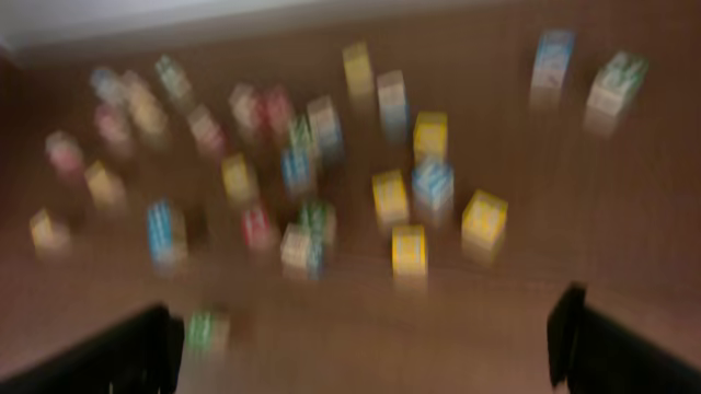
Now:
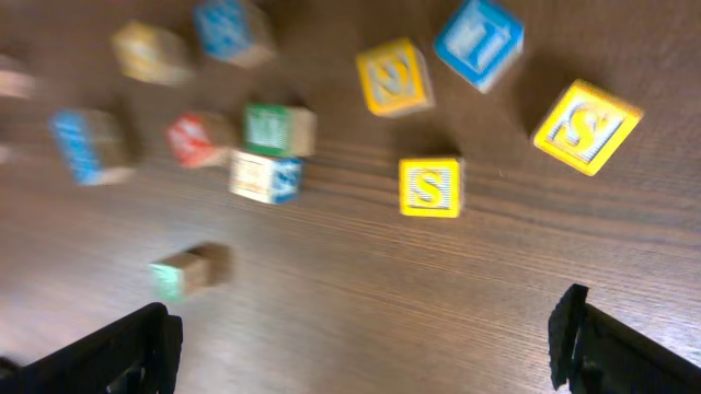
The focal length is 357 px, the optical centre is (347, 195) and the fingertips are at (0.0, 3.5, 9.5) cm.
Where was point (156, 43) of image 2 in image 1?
[246, 171]
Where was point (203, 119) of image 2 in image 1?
[265, 213]
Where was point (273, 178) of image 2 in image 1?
[310, 251]
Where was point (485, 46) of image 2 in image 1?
[437, 183]
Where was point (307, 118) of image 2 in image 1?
[334, 219]
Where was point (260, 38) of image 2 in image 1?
[313, 176]
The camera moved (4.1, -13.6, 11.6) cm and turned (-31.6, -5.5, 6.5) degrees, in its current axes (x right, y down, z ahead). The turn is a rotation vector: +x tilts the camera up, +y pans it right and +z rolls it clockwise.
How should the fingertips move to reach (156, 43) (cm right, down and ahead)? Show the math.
Same point in image 1: (246, 171)
Lens distortion: small
Corrected for the turn = (246, 171) rotated by (31.6, 5.5, -6.5) degrees = (251, -41)
Shift in x = 251 - 156 = 95 px
Pixels from centre = 251 - 347 = -96 px
Depth = (focal length * move right - pixels from centre * move ahead) / shift = (357 * 4.1 - (-96) * 11.6) / 95 = (1463.7 - (-1113.6)) / 95 = 2577.3 / 95 = 27.1 cm
Right of the camera ~ -14.7 cm
Down from the camera ~ -11.7 cm
From the fingertips = (right, down, depth) - fingertips = (-14.7, -11.7, 27.1) - (0.0, 3.5, 9.5) = (-14.7, -15.2, 17.6) cm
Between the fingers? no
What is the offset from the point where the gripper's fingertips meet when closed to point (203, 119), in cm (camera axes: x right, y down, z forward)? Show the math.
Same point in image 1: (265, 213)
Lens distortion: small
Corrected for the turn = (265, 213) rotated by (31.6, 5.5, -6.5) degrees = (284, 10)
Shift in y = 10 - 119 = -109 px
Pixels from centre = 10 - 195 = -185 px
Depth = (focal length * move down - pixels from centre * move ahead) / shift = (357 * (-13.6) - (-185) * 11.6) / (-109) = (-4855.2 - (-2146)) / (-109) = -2709.2 / (-109) = 24.9 cm
Right of the camera = (x - centre x) * depth / focal length = (203 - 347) * 24.9 / 357 = -10.0 cm
Down from the camera = (y - centre y) * depth / focal length = (119 - 195) * 24.9 / 357 = -5.3 cm
From the fingertips = (right, down, depth) - fingertips = (-10.0, -5.3, 24.9) - (0.0, 3.5, 9.5) = (-10.0, -8.8, 15.4) cm
Between the fingers? no
